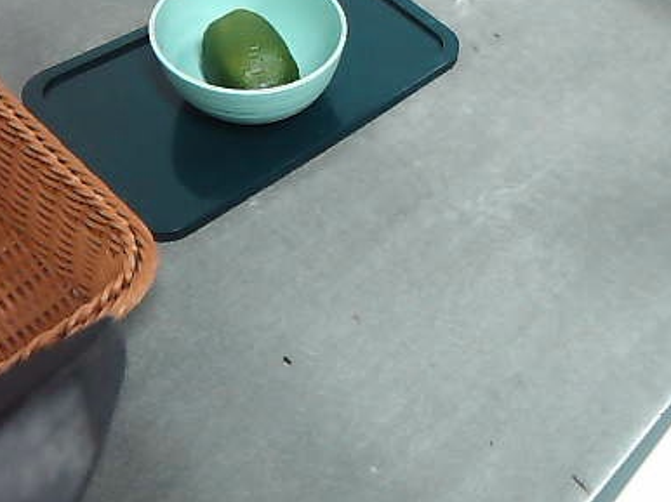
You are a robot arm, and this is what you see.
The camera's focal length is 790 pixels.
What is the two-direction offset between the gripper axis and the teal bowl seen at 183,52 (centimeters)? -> left 15.6 centimeters and down 5.4 centimeters
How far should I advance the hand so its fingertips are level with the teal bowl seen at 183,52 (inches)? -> ~15.8 inches
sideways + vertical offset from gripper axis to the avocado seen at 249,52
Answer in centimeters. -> left 10.9 centimeters and down 5.0 centimeters
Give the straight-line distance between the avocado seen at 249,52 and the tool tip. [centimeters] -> ~40.3 centimeters
